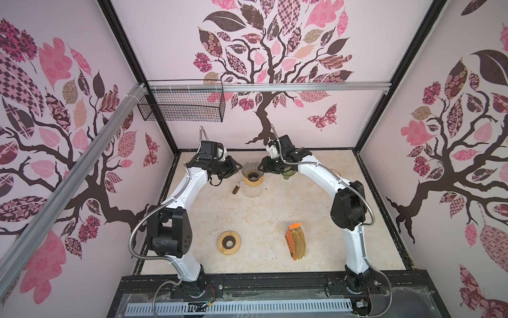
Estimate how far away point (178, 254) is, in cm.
47.8
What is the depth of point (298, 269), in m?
0.806
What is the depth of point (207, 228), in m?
0.913
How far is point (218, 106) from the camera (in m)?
0.835
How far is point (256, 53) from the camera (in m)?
0.836
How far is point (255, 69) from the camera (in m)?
0.893
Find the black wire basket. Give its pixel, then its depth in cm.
(199, 106), 81.2 cm
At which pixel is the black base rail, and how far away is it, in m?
(244, 286), 0.762 m
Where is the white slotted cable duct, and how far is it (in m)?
(342, 304), 0.721 m
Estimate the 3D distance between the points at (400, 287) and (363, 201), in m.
0.482
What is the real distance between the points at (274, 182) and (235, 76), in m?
0.576
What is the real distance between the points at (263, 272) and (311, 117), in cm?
84.6
